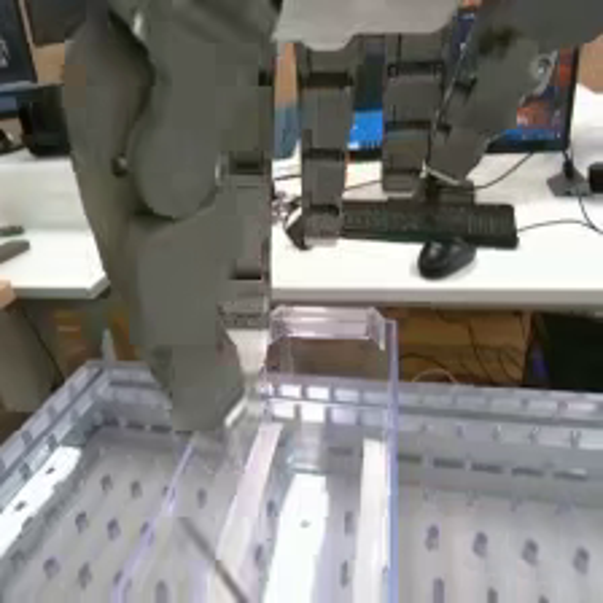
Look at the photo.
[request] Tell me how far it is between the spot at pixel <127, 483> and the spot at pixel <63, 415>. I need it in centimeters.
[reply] 10.1 centimeters
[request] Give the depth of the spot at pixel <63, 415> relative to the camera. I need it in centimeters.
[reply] 32.6 centimeters
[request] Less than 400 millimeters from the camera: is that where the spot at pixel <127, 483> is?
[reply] yes
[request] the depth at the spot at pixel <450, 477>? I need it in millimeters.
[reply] 255 millimeters
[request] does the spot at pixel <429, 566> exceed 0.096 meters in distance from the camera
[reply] yes
